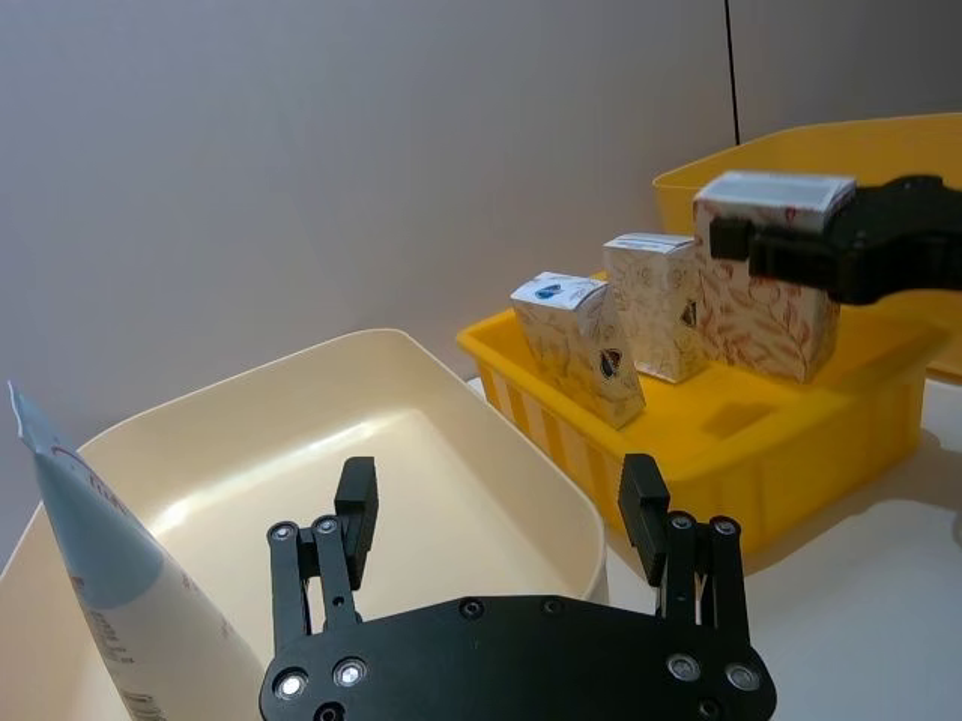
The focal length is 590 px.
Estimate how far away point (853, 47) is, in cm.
58.8
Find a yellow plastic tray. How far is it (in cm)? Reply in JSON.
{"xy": [877, 150], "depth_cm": 52.1}
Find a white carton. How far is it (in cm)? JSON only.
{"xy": [565, 311], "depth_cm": 34.8}
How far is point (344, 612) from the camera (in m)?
0.139
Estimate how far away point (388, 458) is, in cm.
43.8
